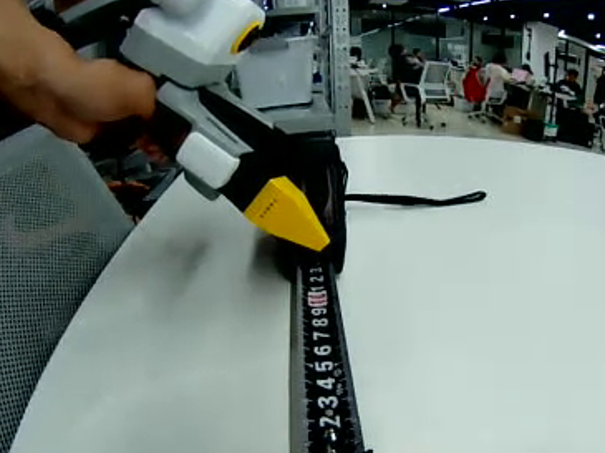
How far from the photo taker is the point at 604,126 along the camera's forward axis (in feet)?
11.75

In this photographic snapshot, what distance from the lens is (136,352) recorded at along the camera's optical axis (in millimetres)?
189

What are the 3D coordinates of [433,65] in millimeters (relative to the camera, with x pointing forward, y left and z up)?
(4024, -1604, 2178)

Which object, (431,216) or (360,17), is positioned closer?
(431,216)

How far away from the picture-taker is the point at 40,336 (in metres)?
0.22

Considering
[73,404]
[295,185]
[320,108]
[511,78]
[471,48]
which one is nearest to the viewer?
[73,404]

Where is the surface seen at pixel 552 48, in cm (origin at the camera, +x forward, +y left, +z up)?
(424.3, -395.9, 328.2)

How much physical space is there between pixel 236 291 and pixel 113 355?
0.10 metres

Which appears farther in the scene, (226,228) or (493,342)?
(226,228)

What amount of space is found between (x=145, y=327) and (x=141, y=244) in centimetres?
12.9

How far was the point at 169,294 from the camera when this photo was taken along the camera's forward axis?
24.0 cm

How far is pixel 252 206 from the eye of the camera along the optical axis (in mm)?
204

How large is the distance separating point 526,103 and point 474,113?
831 mm

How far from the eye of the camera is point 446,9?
500.8 centimetres

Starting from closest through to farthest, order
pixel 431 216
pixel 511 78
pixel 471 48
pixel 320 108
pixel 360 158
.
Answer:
pixel 431 216 → pixel 360 158 → pixel 320 108 → pixel 511 78 → pixel 471 48

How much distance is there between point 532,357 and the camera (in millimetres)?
153

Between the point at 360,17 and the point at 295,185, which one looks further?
the point at 360,17

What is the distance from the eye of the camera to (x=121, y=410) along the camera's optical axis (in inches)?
5.92

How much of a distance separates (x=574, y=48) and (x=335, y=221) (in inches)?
259.31

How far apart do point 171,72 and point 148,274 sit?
160 millimetres

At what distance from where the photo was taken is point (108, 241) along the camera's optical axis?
1.091 feet

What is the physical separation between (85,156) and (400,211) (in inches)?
13.32

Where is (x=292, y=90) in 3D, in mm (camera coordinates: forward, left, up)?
(1212, 45, 498)
